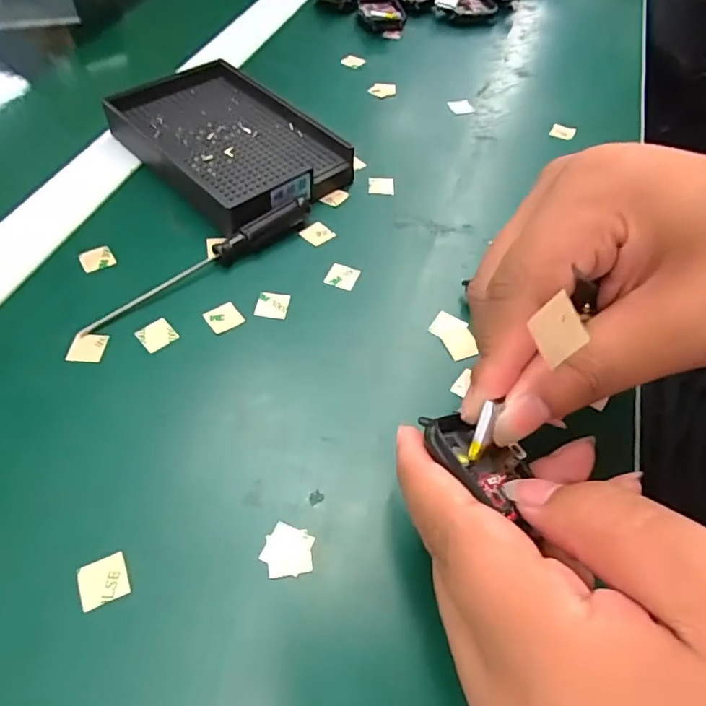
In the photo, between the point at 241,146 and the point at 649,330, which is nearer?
the point at 649,330

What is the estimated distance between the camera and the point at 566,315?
0.131 meters

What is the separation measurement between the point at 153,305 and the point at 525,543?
0.653 feet

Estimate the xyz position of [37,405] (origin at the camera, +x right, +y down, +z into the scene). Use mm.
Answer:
(-136, 23, 229)

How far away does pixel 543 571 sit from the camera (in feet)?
0.419

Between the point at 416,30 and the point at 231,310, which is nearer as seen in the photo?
the point at 231,310

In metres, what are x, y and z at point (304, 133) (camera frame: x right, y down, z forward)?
(-0.029, -0.135, 0.325)

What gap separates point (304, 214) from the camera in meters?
0.294

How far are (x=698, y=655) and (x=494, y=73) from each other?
1.367 ft

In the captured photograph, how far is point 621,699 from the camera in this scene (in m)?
0.108

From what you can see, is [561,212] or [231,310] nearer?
[561,212]

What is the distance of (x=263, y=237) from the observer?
28.0cm

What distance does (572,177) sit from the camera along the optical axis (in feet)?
0.525

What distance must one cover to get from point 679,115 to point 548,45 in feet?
1.188

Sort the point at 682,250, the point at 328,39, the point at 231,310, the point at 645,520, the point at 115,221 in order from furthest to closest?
the point at 328,39
the point at 115,221
the point at 231,310
the point at 682,250
the point at 645,520

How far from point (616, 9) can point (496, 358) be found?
0.513 meters

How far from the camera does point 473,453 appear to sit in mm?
167

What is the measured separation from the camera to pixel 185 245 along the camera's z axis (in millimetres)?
280

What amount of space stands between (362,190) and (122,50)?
976mm

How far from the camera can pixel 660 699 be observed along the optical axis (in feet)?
0.349

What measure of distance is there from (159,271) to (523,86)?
312 millimetres

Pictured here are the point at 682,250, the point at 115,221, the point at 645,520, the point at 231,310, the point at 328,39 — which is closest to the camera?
the point at 645,520

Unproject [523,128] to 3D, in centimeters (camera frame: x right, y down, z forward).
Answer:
(12.0, -15.7, 37.1)
